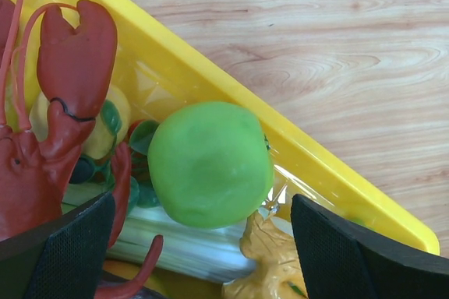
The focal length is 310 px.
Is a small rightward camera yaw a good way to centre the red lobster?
no
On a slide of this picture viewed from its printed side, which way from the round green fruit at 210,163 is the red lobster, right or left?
left
